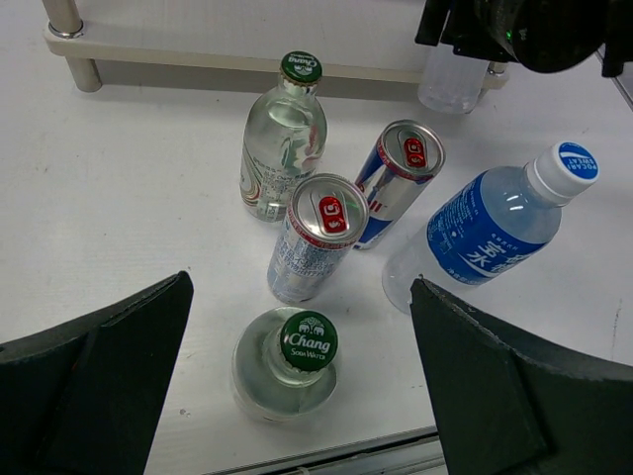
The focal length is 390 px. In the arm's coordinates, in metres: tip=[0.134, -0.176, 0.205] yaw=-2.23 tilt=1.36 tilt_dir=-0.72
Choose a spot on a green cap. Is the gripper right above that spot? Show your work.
Green cap: pixel (309, 338)
Spot straight below the gripper: (272, 327)
Offset right in the image ≈ 0.011 m
Offset up in the image ≈ -0.013 m
Image right, in the arm's axes = (cos(yaw), sin(yaw)) = (cos(-2.23), sin(-2.23)) = (-0.612, -0.790)
Image up, in the arm's axes = (-sin(yaw), cos(yaw)) = (0.790, -0.612)
Move = offset right × image right + offset up × image up = 0.011 × (-0.612, -0.790) + (-0.013) × (0.790, -0.612) = (-0.017, -0.001) m
Target = tip + move = (0.134, -0.176) + (-0.017, -0.001) = (0.117, -0.177) m
Distance to move = √((-0.017)² + (-0.001)²) = 0.017 m
Lined up (within 0.02 m)? 0.017 < 0.02, so yes
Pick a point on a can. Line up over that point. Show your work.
Can: pixel (326, 218)
Spot straight below the gripper: (272, 327)
Offset right in the image ≈ 0.030 m
Offset up in the image ≈ 0.071 m
Image right, in the arm's axes = (cos(yaw), sin(yaw)) = (cos(-2.23), sin(-2.23)) = (-0.612, -0.790)
Image up, in the arm's axes = (-sin(yaw), cos(yaw)) = (0.790, -0.612)
Move = offset right × image right + offset up × image up = 0.030 × (-0.612, -0.790) + 0.071 × (0.790, -0.612) = (0.038, -0.067) m
Target = tip + move = (0.134, -0.176) + (0.038, -0.067) = (0.172, -0.243) m
Distance to move = √(0.038² + (-0.067)²) = 0.077 m
Lined up already (within 0.02 m)? 0.077 ≥ 0.02, so no
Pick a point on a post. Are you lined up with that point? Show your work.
Post: pixel (64, 22)
Spot straight below the gripper: (272, 327)
Offset right in the image ≈ -0.192 m
Offset up in the image ≈ 0.271 m
Image right, in the arm's axes = (cos(yaw), sin(yaw)) = (cos(-2.23), sin(-2.23)) = (-0.612, -0.790)
Image up, in the arm's axes = (-sin(yaw), cos(yaw)) = (0.790, -0.612)
Move = offset right × image right + offset up × image up = -0.192 × (-0.612, -0.790) + 0.271 × (0.790, -0.612) = (0.332, -0.014) m
Target = tip + move = (0.134, -0.176) + (0.332, -0.014) = (0.466, -0.190) m
Distance to move = √(0.332² + (-0.014)²) = 0.332 m
Lined up (within 0.02 m)? 0.332 ≥ 0.02, so no
